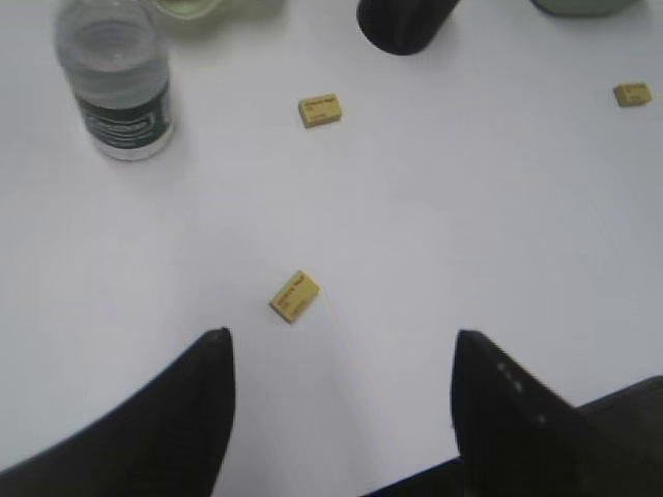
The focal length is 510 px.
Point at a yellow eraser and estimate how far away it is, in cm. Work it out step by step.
Position in the image: (300, 290)
Endpoints: (279, 314), (310, 279)
Apparent span = sqrt((310 - 279)**2 + (314 - 279)**2) = 47 px
True span ~ 3.0 cm
Distance = focal length * true span / apparent span = 510 * 3.0 / 47 = 32.6 cm
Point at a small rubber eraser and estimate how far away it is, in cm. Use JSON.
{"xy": [632, 93], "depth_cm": 44.4}
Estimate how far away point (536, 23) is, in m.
0.444
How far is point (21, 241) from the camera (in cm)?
31.0
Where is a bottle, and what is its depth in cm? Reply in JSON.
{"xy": [109, 40], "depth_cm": 26.0}
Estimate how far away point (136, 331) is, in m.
0.306
